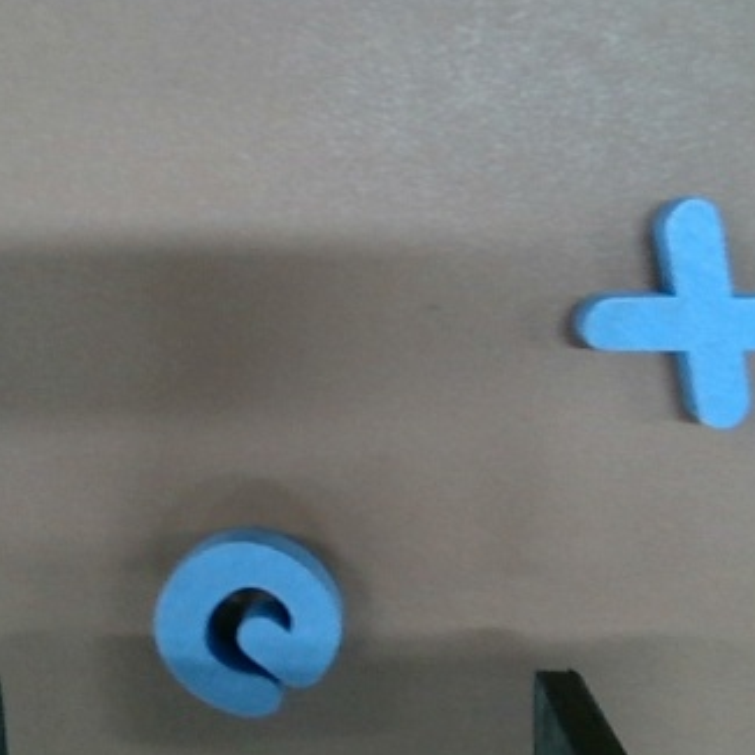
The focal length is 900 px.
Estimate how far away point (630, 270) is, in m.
0.149
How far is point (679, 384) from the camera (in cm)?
15.3
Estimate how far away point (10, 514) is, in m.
0.158
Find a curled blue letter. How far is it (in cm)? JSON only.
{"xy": [249, 623], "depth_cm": 14.9}
